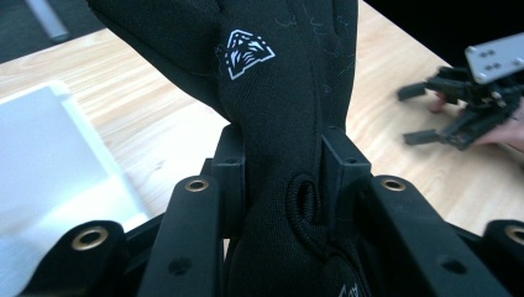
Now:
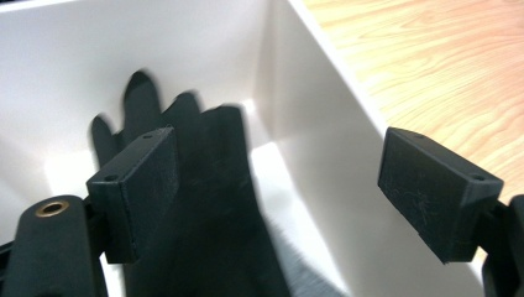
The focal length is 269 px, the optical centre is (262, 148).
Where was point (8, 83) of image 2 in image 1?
out of view
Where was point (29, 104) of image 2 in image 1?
out of view
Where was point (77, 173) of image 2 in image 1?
out of view
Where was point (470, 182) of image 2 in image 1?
on the gripper
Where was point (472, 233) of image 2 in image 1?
on the gripper
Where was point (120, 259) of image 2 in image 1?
on the gripper
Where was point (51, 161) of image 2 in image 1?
out of view
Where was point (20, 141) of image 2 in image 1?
out of view
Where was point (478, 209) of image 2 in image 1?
on the gripper
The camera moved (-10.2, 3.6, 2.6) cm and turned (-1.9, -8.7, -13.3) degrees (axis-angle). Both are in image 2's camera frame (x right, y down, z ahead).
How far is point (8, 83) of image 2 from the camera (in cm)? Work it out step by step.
Same point in image 1: out of view, so can't triangulate
Estimated depth ~ 17.2 cm
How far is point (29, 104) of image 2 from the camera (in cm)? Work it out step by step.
Same point in image 1: out of view, so can't triangulate
Estimated depth ~ 18.9 cm
